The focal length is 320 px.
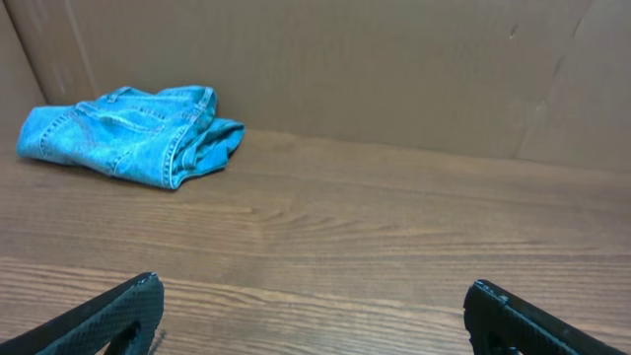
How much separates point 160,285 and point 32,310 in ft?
0.822

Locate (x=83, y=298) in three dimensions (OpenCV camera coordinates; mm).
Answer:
(-197, 101, 268)

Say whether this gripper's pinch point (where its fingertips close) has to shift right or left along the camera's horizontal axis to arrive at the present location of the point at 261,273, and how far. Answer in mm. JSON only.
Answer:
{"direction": "left", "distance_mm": 53}

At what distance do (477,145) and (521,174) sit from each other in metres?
0.090

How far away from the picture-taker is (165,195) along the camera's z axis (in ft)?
1.327

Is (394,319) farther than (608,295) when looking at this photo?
No

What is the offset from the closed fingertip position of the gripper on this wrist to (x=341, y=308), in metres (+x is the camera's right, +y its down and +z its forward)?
(0.023, 0.084, 0.194)

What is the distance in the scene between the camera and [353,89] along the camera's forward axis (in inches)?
22.28

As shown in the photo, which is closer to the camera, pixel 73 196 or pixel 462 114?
pixel 73 196

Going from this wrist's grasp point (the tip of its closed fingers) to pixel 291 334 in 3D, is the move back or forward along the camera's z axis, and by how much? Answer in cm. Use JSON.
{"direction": "forward", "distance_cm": 16.6}

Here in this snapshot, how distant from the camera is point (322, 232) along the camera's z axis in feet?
1.240

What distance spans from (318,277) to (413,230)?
0.147 m

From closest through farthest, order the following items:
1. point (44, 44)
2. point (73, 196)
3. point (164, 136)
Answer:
1. point (73, 196)
2. point (164, 136)
3. point (44, 44)

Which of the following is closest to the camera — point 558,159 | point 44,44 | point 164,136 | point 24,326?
point 24,326

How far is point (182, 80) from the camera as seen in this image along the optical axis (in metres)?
0.574

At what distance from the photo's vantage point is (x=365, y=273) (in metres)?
0.328

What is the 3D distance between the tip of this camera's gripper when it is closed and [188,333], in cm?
20.6

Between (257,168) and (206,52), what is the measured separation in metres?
0.230

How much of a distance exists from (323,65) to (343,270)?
0.362 m

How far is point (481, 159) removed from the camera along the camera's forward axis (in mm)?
604

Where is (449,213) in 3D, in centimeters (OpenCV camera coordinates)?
(18.2, 4.8, 43.9)

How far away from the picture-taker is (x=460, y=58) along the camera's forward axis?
53.1 centimetres

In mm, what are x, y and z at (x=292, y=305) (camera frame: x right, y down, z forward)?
(-22, 113, 286)

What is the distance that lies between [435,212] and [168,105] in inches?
17.21

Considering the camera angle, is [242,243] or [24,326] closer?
[24,326]

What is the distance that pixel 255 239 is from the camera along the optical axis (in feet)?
1.161

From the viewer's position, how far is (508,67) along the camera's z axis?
53.5 cm
